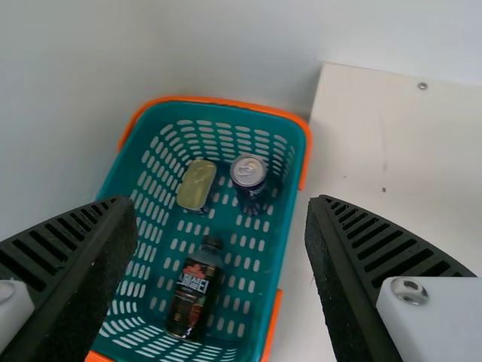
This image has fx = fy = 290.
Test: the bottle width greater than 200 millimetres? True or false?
False.
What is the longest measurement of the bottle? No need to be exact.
156 millimetres.
